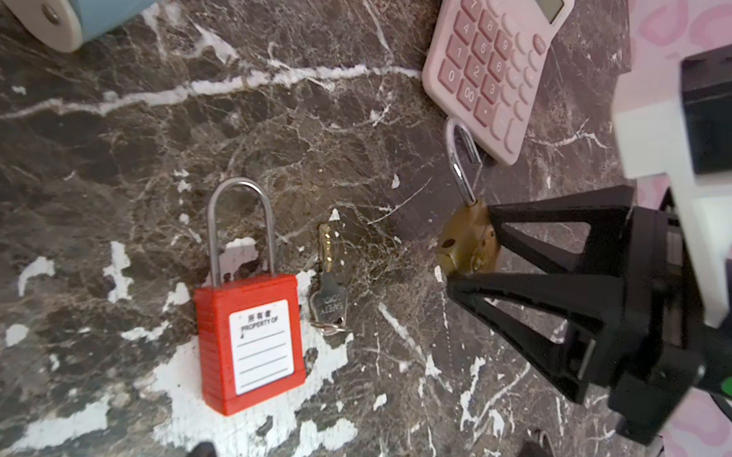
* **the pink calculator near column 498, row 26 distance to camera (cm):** 31.2
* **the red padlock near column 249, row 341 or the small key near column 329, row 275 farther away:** small key
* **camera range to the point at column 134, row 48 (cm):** 16.4
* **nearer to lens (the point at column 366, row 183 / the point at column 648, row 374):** point at column 648, row 374
